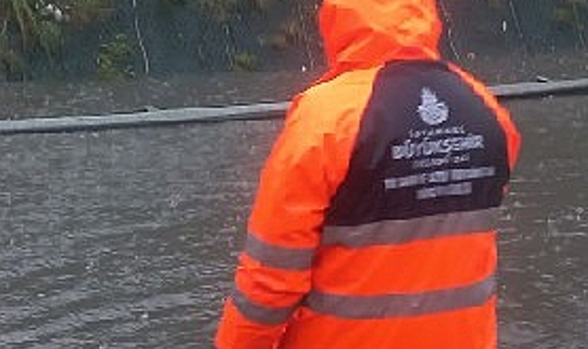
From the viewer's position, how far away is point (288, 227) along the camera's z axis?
8.59 feet

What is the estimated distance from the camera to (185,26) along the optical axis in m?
20.7

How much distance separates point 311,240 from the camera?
2633 millimetres

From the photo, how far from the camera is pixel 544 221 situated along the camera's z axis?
817cm

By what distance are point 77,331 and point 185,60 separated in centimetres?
1488

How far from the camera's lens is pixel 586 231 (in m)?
7.84

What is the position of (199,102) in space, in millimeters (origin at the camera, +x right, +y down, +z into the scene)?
(-1250, -953, 16226)

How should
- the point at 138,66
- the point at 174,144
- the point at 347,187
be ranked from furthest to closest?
the point at 138,66, the point at 174,144, the point at 347,187

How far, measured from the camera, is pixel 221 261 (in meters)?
7.09

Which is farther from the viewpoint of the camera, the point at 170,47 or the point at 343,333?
the point at 170,47

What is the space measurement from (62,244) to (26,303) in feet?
4.37

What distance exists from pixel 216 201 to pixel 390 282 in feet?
20.1

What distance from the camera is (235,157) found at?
1069cm

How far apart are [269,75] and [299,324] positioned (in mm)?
17645

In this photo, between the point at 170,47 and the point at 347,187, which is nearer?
the point at 347,187

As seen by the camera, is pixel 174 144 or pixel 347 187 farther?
pixel 174 144

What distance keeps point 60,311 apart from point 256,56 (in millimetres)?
15121

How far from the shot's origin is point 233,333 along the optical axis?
279 centimetres

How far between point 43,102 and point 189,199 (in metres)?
7.69

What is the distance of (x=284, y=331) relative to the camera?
2.83 m

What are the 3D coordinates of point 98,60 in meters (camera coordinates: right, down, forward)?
(-3.12, -1.82, 19.50)

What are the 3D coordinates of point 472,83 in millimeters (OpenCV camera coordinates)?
(413, -210, 2853)

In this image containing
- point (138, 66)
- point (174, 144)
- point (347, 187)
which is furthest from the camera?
point (138, 66)
